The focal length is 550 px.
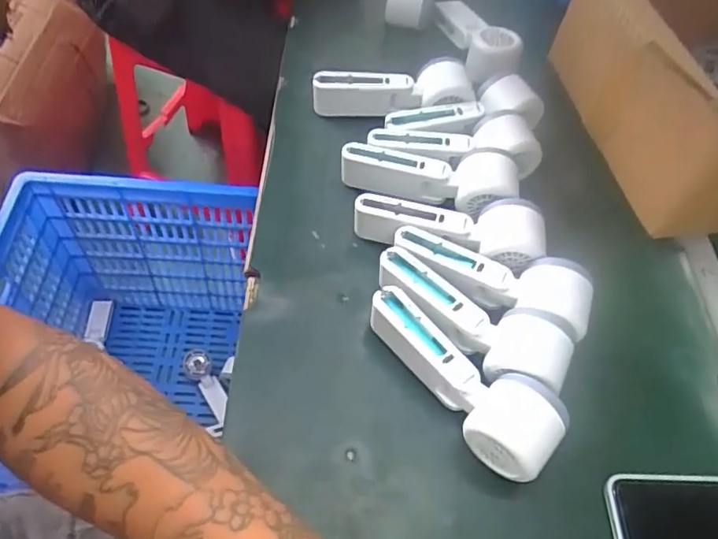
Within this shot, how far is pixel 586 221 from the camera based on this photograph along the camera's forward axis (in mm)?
588

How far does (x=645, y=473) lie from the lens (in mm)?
403

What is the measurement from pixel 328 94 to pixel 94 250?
72.5cm

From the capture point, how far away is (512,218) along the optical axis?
475 millimetres

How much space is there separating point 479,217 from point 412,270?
8.8cm

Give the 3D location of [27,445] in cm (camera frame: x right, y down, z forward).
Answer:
(-17.8, 9.5, 29.7)

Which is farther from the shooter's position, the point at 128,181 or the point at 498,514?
the point at 128,181

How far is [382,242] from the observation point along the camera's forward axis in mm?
499

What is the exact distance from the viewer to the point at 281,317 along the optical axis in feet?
1.530

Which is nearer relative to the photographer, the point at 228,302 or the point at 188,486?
the point at 188,486

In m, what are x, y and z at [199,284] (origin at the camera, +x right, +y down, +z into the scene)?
(-0.344, 0.031, 1.189)

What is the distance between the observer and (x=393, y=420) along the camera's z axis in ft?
1.359

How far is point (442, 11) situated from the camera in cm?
71.7

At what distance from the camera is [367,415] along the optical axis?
0.417 meters

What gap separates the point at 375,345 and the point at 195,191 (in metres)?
0.614

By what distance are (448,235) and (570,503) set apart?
0.223 m

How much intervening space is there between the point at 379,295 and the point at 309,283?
88mm

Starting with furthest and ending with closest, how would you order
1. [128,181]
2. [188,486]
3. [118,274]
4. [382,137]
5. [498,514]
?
[118,274] > [128,181] > [382,137] > [498,514] > [188,486]

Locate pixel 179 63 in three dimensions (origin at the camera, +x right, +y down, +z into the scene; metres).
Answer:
(-0.307, -0.352, 0.942)

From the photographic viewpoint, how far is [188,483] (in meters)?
0.291

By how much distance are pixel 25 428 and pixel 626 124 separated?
528 mm

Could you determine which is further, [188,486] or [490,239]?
[490,239]

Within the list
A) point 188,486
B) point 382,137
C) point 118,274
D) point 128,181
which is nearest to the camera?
point 188,486
